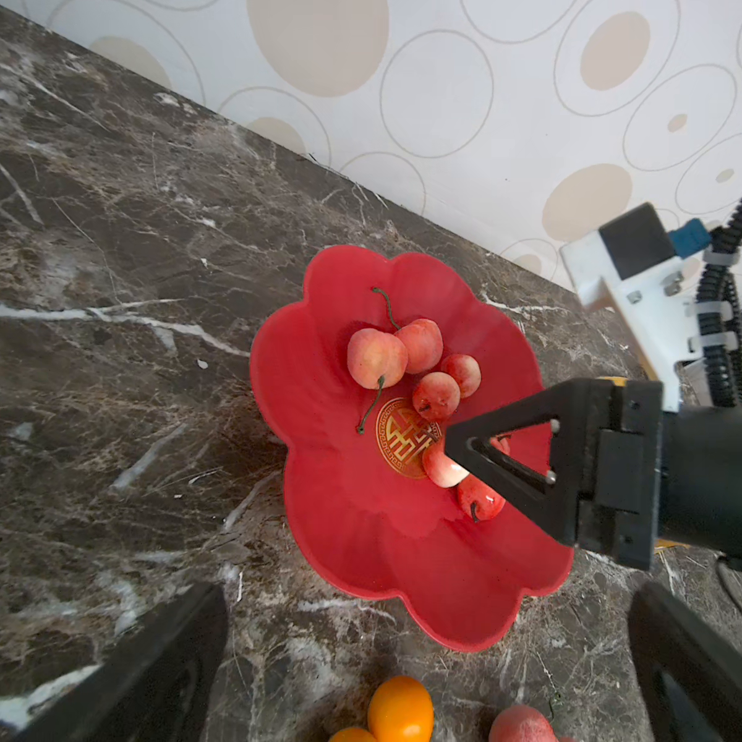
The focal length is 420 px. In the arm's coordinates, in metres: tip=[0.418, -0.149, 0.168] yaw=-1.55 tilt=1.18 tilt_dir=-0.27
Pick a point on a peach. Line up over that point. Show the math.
Peach: at (438, 392)
Where the gripper would land: (240, 650)
Gap right in the picture ≈ 0.095 m
Gap up in the picture ≈ 0.153 m
Picture right, in the arm's axes = (cos(yaw), sin(yaw)) = (cos(-1.55), sin(-1.55)) = (0.021, -1.000)
Picture up, in the arm's axes = (-sin(yaw), cos(yaw)) = (1.000, 0.021)
Move = gap right · picture right + gap up · picture up = 0.095 · (0.021, -1.000) + 0.153 · (1.000, 0.021) = (0.155, -0.092) m
Goal = tip + move = (0.418, -0.149) + (0.155, -0.092) = (0.573, -0.241) m
Distance to move = √(0.155² + (-0.092)²) = 0.180 m
Already lined up (within 0.02 m)? 0.180 ≥ 0.02, so no
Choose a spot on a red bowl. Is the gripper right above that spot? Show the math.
Red bowl: at (388, 539)
Where the gripper would land: (240, 650)
Gap right in the picture ≈ 0.071 m
Gap up in the picture ≈ 0.057 m
Picture right, in the arm's axes = (cos(yaw), sin(yaw)) = (cos(-1.55), sin(-1.55)) = (0.021, -1.000)
Picture up, in the arm's axes = (-sin(yaw), cos(yaw)) = (1.000, 0.021)
Move = gap right · picture right + gap up · picture up = 0.071 · (0.021, -1.000) + 0.057 · (1.000, 0.021) = (0.058, -0.070) m
Goal = tip + move = (0.418, -0.149) + (0.058, -0.070) = (0.476, -0.219) m
Distance to move = √(0.058² + (-0.070)²) = 0.091 m
Lined up (within 0.02 m)? 0.091 ≥ 0.02, so no
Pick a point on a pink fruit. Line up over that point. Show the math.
Pink fruit: at (376, 359)
Where the gripper would land: (240, 650)
Gap right in the picture ≈ 0.039 m
Gap up in the picture ≈ 0.154 m
Picture right, in the arm's axes = (cos(yaw), sin(yaw)) = (cos(-1.55), sin(-1.55)) = (0.021, -1.000)
Picture up, in the arm's axes = (-sin(yaw), cos(yaw)) = (1.000, 0.021)
Move = gap right · picture right + gap up · picture up = 0.039 · (0.021, -1.000) + 0.154 · (1.000, 0.021) = (0.155, -0.036) m
Goal = tip + move = (0.418, -0.149) + (0.155, -0.036) = (0.573, -0.185) m
Distance to move = √(0.155² + (-0.036)²) = 0.159 m
Already lined up (within 0.02 m)? 0.159 ≥ 0.02, so no
